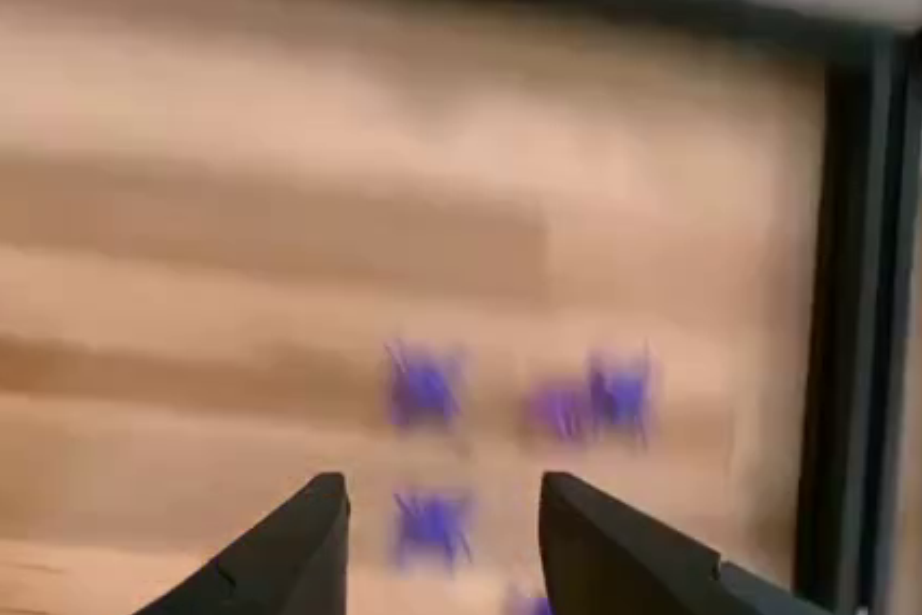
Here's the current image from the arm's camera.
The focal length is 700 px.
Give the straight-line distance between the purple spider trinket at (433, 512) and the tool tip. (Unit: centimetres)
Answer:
12.0 cm
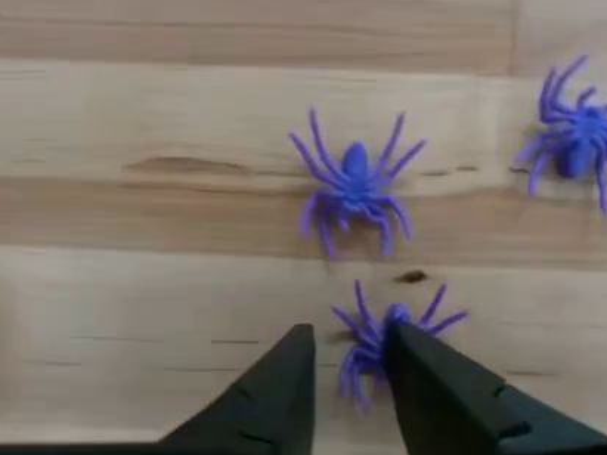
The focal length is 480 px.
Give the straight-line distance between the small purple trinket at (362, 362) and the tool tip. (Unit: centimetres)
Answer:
0.8 cm
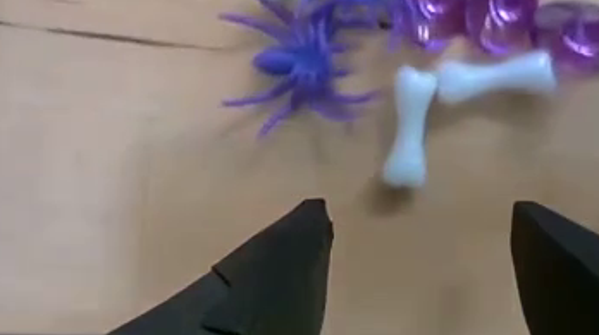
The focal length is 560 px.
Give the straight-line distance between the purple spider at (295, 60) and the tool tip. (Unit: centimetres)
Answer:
4.5 cm
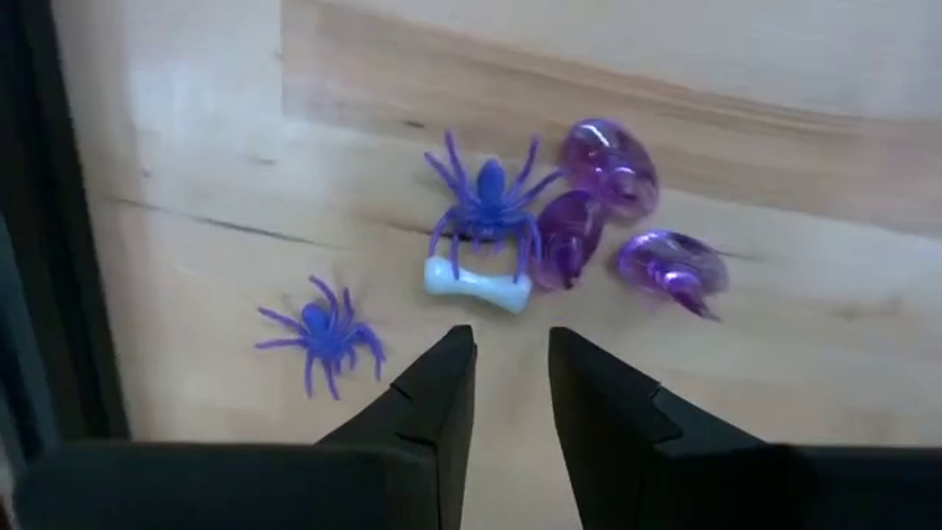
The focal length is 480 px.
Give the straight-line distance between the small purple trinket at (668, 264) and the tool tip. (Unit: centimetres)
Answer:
3.9 cm
